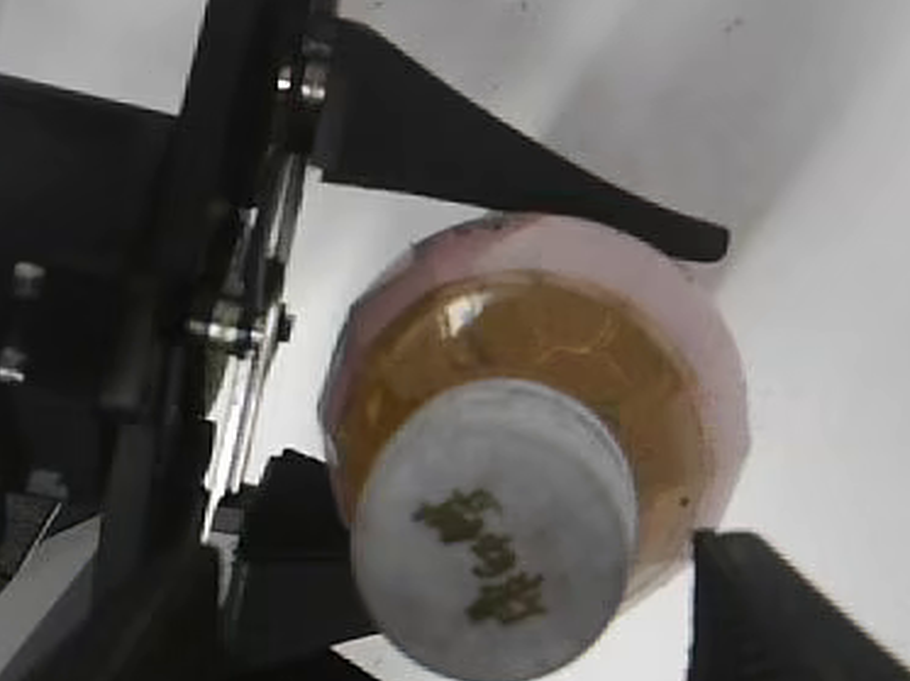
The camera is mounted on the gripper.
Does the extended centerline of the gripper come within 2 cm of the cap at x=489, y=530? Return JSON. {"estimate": true}
